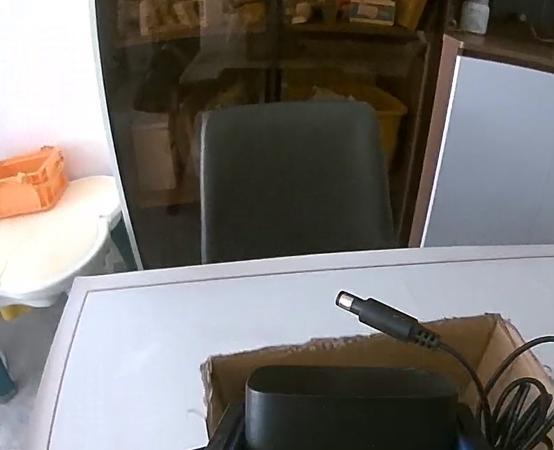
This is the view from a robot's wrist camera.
- How far does the spot at x=75, y=4 lie from the point of view of this shot (m)?
- About 1.150 meters.
- How far apart, point to point, are the spot at x=280, y=112 and the spot at x=465, y=353 (m)?
- About 0.643 meters.
- Can you tell if the spot at x=465, y=353 is closer to the camera than the spot at x=398, y=164?
- Yes.
- How much more depth does the spot at x=502, y=37 have than the spot at x=211, y=280 (m)?
- About 0.502 meters.
- Please report the distance between the lens and the spot at x=527, y=182. Measure in m.
- About 1.065 meters.
